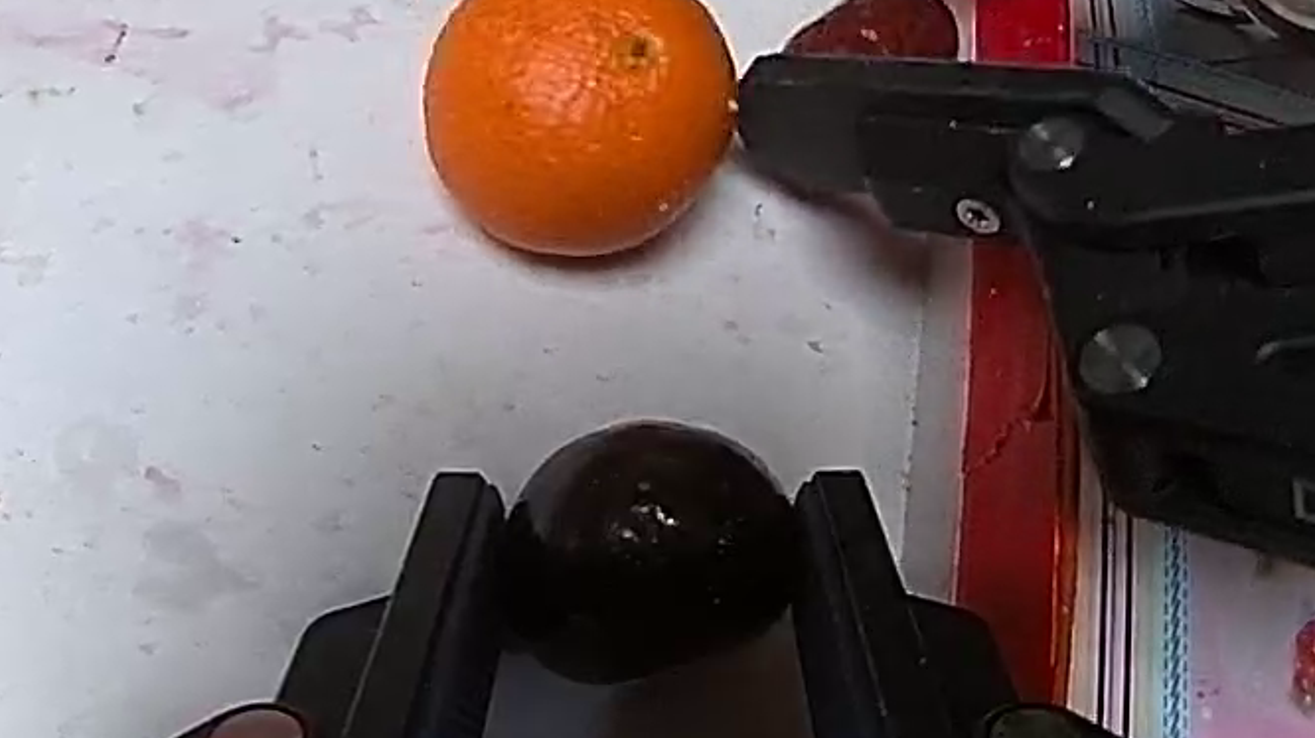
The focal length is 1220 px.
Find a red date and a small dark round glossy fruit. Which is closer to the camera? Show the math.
Red date: at (899, 18), depth ≈ 16.3 cm
Small dark round glossy fruit: at (646, 543), depth ≈ 11.0 cm
Depths: 11.0 < 16.3
Closer to the camera: small dark round glossy fruit
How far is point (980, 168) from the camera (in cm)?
12.6
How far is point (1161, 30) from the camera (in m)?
0.206
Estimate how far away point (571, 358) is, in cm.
14.5
